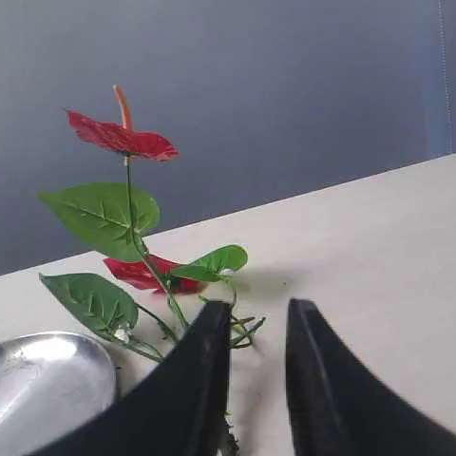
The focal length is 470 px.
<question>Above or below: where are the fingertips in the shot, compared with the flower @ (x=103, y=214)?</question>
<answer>below</answer>
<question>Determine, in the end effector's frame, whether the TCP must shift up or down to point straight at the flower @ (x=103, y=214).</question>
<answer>down</answer>
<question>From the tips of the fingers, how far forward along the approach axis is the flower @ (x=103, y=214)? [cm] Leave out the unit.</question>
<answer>31.3</answer>
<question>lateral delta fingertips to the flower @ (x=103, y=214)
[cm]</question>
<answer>left 14.5</answer>
